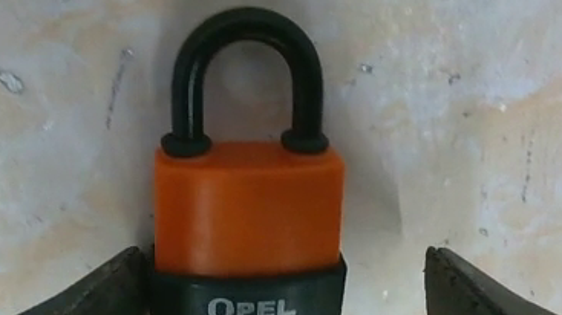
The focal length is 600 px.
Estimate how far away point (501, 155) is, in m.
0.154
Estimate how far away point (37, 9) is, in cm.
12.1
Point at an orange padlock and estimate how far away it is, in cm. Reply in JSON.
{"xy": [248, 210], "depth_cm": 12.8}
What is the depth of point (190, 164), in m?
0.127
